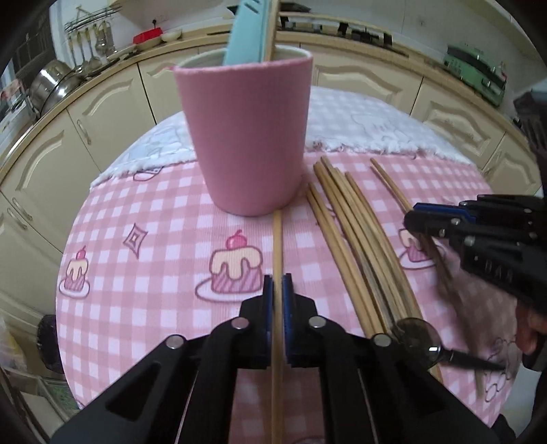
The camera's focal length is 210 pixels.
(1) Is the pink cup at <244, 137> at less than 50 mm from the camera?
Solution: No
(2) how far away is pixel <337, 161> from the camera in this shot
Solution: Approximately 194 mm
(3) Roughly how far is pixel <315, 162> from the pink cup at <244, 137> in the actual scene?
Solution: Approximately 108 mm
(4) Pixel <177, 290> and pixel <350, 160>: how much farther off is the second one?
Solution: Approximately 70 mm
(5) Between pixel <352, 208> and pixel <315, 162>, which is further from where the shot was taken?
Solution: Pixel <315, 162>
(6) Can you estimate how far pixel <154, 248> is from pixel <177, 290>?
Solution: Approximately 41 mm
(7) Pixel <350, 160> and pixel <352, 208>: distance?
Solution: Approximately 67 mm
